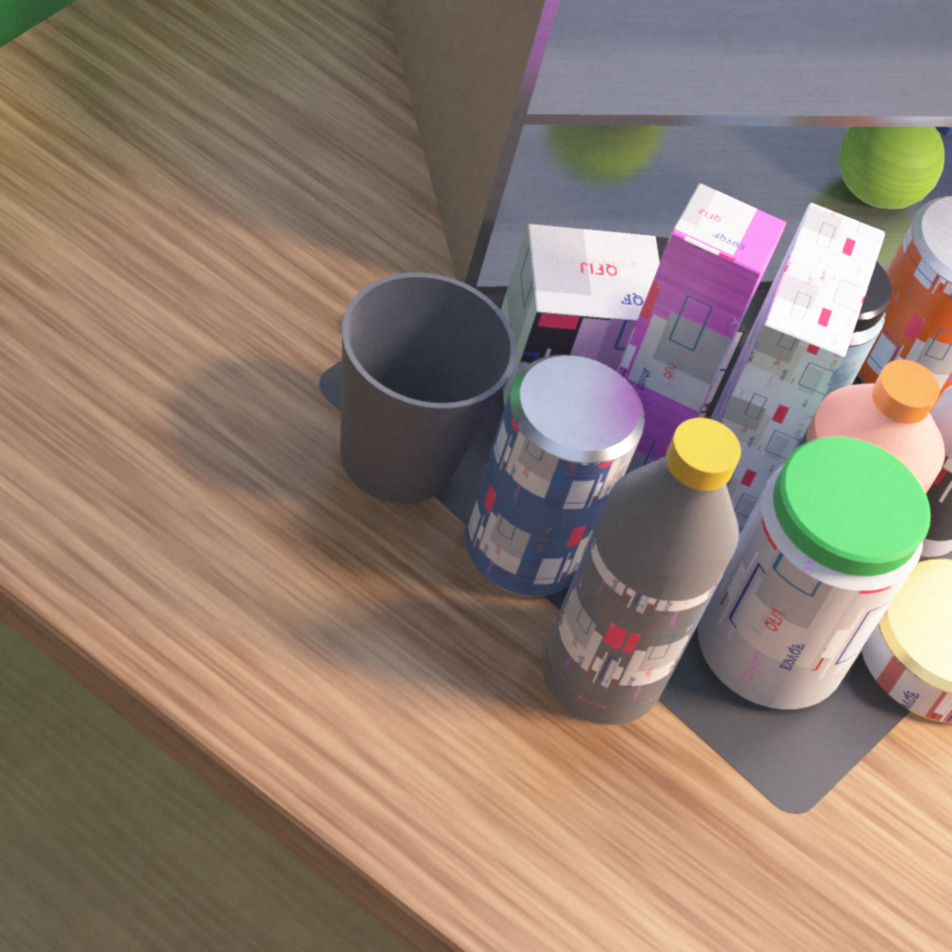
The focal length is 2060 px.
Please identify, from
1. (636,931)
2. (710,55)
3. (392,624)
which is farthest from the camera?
(710,55)

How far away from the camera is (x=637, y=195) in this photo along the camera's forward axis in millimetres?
1241

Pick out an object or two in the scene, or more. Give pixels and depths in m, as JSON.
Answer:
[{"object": "box", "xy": [694, 312], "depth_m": 0.980}, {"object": "jar", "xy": [814, 571], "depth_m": 0.953}]

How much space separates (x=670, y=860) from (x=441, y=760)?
0.119m

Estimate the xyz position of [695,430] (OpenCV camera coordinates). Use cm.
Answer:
(9.6, -2.0, 89.6)

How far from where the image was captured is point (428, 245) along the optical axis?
1.193 meters

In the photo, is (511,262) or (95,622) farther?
(511,262)

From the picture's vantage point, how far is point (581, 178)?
124.1cm

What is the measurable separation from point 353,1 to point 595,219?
9.02 inches

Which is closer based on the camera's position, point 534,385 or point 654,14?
point 534,385

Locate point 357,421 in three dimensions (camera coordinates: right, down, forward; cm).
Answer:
(-5.9, -2.7, 103.0)

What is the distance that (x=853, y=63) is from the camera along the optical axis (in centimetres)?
114.4

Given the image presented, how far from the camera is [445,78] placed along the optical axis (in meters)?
1.186

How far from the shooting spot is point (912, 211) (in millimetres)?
1282

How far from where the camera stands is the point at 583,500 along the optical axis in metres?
0.988

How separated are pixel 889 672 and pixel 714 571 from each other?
17.3 cm

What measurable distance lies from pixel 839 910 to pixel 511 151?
0.422 metres

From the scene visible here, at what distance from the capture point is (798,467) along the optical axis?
3.166ft
